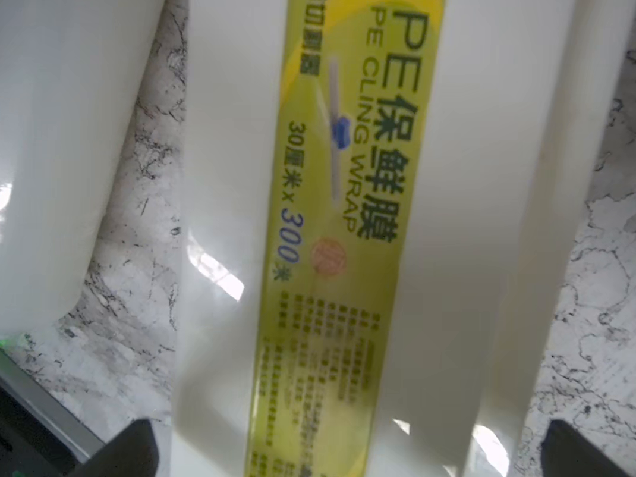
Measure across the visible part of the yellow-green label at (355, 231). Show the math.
Physical span ≈ 2.9 cm
Edges: (268, 223), (406, 236)
Apparent span = √((406 - 268)² + (236 - 223)²) = 139 px
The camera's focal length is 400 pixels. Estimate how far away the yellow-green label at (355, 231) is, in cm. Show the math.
Depth = focal length × physical span / apparent span = 400 × 2.9 / 139 = 8.3 cm
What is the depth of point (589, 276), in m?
0.161
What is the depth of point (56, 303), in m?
0.187
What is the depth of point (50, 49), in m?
0.148
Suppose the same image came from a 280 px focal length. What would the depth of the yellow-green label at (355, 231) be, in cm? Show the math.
Depth = focal length × physical span / apparent span = 280 × 2.9 / 139 = 5.8 cm
